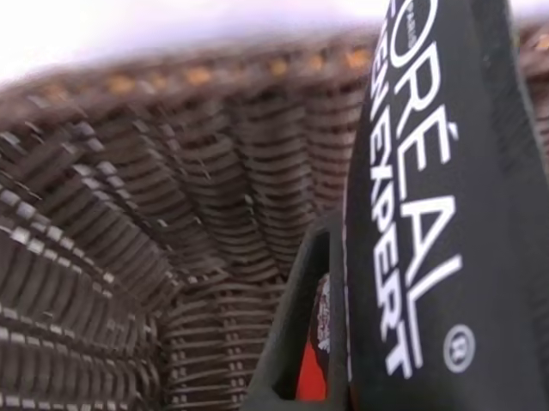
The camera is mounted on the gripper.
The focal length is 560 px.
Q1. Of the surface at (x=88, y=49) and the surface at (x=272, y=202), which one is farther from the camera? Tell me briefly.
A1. Looks like the surface at (x=272, y=202).

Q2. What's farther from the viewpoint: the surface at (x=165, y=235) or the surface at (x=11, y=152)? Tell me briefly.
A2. The surface at (x=165, y=235).

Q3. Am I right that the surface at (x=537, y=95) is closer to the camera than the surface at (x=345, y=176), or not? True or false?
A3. True.

